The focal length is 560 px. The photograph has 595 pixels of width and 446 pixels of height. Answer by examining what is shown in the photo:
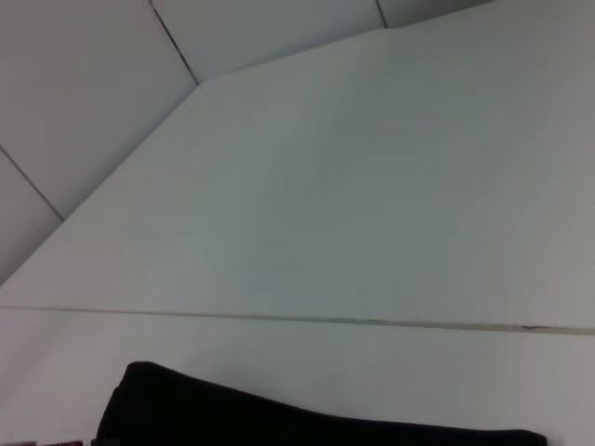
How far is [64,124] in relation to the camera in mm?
898

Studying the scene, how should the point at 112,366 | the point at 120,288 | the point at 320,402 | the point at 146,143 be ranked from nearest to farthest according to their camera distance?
the point at 320,402
the point at 112,366
the point at 120,288
the point at 146,143

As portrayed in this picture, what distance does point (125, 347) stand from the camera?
538mm

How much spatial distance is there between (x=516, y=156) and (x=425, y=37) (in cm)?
36.9

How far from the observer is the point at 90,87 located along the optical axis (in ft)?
3.057

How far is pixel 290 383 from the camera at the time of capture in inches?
16.18

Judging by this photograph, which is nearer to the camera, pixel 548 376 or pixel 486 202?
pixel 548 376

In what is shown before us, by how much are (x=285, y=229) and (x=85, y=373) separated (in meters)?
0.234

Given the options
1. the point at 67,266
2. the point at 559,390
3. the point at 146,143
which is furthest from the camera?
the point at 146,143

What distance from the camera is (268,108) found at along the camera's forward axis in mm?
865

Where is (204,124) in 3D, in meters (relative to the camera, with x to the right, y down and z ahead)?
(-0.164, -0.166, 0.936)

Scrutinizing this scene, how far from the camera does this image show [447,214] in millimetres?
481

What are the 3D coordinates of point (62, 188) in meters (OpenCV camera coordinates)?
(-0.381, -0.058, 0.901)

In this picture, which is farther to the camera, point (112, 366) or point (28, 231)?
point (28, 231)

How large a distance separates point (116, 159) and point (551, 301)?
0.795 metres

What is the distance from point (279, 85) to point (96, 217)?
354 mm

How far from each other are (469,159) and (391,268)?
14.5 cm

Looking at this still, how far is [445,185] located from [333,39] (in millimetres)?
520

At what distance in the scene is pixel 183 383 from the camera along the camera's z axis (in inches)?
16.95

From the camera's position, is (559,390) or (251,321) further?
(251,321)

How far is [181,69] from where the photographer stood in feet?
3.566

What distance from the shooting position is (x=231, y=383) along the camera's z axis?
437mm

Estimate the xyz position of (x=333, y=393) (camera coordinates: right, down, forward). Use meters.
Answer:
(0.021, 0.116, 0.387)
